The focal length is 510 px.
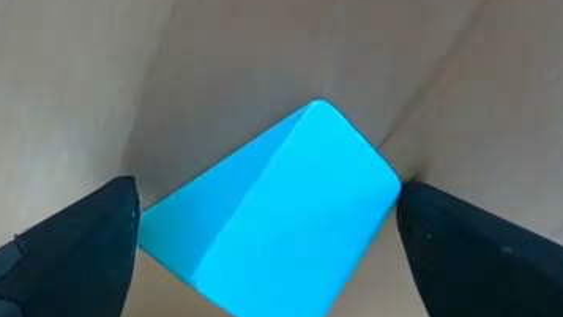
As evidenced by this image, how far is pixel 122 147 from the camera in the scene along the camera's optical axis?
3.89 inches

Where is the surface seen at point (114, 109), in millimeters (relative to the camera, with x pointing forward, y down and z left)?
(94, -9, 32)

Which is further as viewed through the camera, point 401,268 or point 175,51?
point 401,268

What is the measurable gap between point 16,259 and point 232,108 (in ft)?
0.145

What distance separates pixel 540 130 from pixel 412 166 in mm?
22

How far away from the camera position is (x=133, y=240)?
99 millimetres

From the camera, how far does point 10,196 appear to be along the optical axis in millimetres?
108

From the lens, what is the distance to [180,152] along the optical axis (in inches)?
3.91

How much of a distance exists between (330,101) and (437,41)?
0.80 inches

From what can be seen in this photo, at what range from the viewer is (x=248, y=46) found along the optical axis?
0.281ft

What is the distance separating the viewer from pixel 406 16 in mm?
82

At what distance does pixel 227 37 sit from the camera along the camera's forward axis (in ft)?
0.277

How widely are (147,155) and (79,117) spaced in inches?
0.60

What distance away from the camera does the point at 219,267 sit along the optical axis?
0.311ft

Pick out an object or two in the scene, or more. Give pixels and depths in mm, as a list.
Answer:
- mint-teal block (270,229): 97 mm

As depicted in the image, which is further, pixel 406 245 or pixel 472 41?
pixel 406 245

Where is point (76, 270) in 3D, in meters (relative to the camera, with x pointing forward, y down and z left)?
(0.073, 0.016, 0.030)
